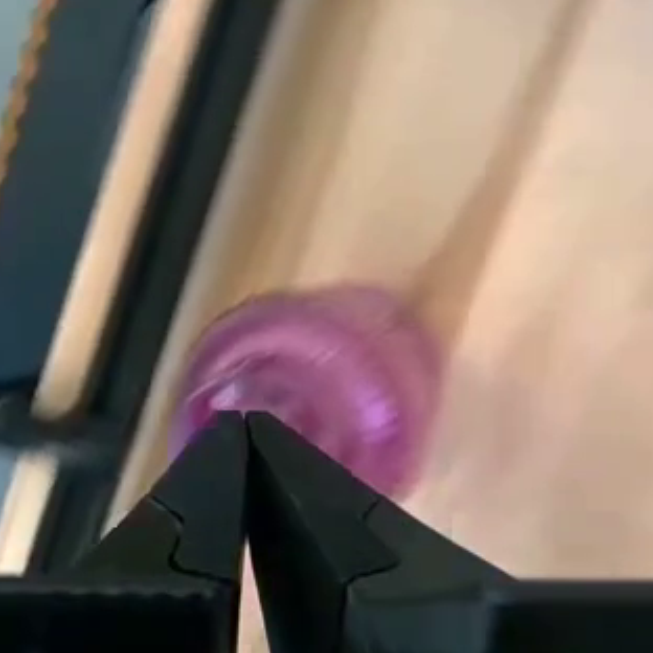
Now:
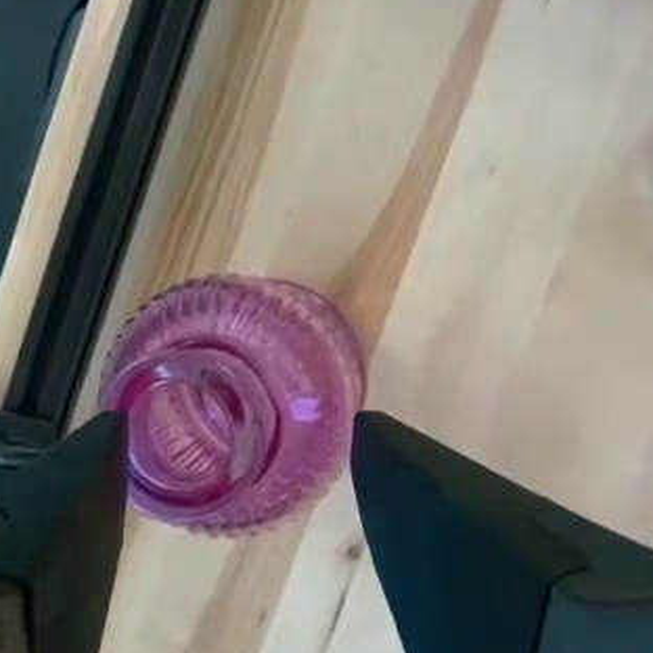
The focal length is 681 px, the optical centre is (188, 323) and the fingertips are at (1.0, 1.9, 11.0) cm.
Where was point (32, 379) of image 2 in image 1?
[103, 381]
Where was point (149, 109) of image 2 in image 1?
[222, 110]
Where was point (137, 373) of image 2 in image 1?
[211, 391]
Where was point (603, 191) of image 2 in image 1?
out of view
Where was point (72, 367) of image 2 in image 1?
[144, 369]
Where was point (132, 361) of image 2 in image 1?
[202, 377]
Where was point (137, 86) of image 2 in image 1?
[210, 85]
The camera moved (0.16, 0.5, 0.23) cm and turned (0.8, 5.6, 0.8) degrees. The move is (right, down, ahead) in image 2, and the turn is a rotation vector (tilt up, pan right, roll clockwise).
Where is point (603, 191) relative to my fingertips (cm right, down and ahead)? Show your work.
Match in image 1: out of view, so can't triangulate
Depth: about 21.0 cm
Right of the camera: about 13.0 cm
Down from the camera: about -4.1 cm
Offset = (right, down, depth) - fingertips = (13.0, -4.1, 21.0) - (1.0, 1.9, 11.0) = (12.0, -6.0, 10.0) cm
Between the fingers? no
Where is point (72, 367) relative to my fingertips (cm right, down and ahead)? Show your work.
Match in image 1: (144, 369)
Lens distortion: small, but the parallax is too slight for a reliable depth
Depth: about 24.7 cm
Right of the camera = (x - centre x) * depth / focal length = (72 - 188) * 24.7 / 681 = -4.2 cm
Down from the camera = (y - centre y) * depth / focal length = (367 - 323) * 24.7 / 681 = 1.6 cm
Offset = (right, down, depth) - fingertips = (-4.2, 1.6, 24.7) - (1.0, 1.9, 11.0) = (-5.2, -0.3, 13.7) cm
Between the fingers? no
